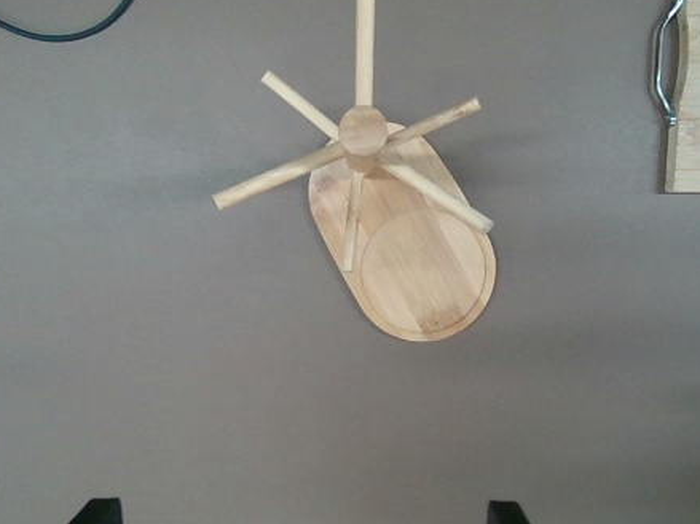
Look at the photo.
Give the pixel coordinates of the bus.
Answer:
I don't see any bus in this image.
If I drew a straight line from pixel (x=166, y=231) to the rack at (x=418, y=257), how long would it be, in inches?
Answer:
roughly 9.6 inches
